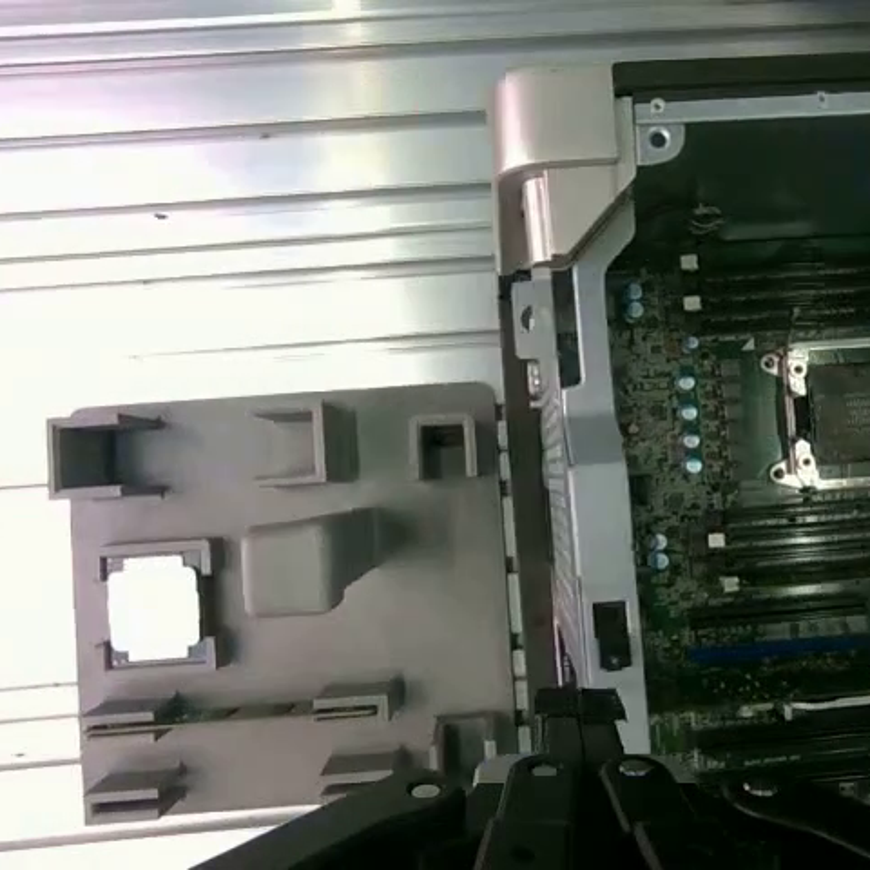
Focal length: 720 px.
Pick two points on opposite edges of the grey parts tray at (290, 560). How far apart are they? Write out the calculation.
Actual span ≈ 21.6 cm
Opposite edges: (76, 617), (507, 584)
Apparent span = √((507 - 76)² + (617 - 584)²) = 432 px
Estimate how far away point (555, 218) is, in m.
0.213
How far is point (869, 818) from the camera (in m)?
0.102
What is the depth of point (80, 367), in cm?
36.8
